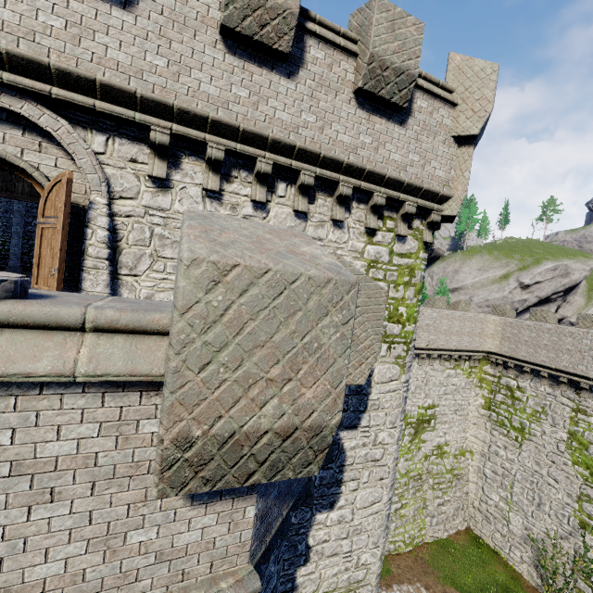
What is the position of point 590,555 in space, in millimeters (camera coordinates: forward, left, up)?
(16031, -15906, -14002)

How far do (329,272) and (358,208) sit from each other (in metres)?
5.74

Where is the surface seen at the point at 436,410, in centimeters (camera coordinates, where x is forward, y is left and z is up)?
(2094, -991, -808)

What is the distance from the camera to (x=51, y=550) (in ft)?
7.48

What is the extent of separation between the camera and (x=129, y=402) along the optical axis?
7.91 feet

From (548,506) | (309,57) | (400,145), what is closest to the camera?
(309,57)

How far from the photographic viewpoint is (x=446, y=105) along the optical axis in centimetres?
784

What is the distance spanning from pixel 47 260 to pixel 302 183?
4989 mm

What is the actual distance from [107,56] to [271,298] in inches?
228

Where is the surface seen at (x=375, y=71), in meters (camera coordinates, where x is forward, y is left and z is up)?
(6.48, -1.73, 4.91)

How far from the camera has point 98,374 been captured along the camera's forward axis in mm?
2178

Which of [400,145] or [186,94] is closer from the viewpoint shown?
[186,94]

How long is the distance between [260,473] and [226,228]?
2.09 meters

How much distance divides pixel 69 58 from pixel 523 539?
30.1 metres

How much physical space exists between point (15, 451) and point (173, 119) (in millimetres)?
5570

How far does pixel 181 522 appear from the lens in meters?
2.68

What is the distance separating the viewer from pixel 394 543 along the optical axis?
19.0 meters

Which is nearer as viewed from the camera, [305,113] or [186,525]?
[186,525]

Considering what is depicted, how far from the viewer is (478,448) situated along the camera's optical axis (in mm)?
22078

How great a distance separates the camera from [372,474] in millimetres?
8445

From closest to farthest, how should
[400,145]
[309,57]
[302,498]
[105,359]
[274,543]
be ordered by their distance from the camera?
[105,359] < [274,543] < [302,498] < [309,57] < [400,145]

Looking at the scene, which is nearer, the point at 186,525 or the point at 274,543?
the point at 186,525

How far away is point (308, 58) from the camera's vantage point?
6.30 meters
